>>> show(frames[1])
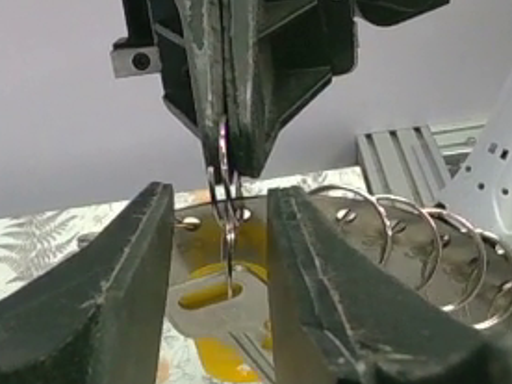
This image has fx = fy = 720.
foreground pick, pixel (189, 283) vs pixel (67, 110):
Pixel (189, 283).
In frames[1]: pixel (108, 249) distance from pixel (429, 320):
5 cm.
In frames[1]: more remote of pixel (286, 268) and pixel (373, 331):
Pixel (286, 268).
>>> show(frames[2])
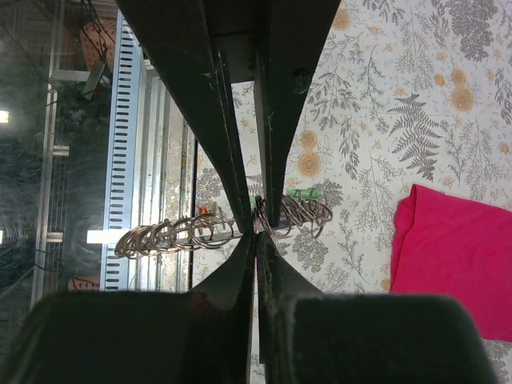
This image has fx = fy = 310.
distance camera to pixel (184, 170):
49 cm.
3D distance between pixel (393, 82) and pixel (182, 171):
39 cm.
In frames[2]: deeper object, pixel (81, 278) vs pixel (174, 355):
Pixel (81, 278).
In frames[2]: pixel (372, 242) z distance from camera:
52 cm.
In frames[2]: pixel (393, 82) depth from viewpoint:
55 cm.
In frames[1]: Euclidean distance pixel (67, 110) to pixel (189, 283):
72 cm.
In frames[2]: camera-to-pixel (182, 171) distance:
49 cm.
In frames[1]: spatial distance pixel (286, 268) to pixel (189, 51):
7 cm.
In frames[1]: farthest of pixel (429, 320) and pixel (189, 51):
Pixel (189, 51).
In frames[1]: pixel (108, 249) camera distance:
10 cm.
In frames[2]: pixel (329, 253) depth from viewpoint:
51 cm.
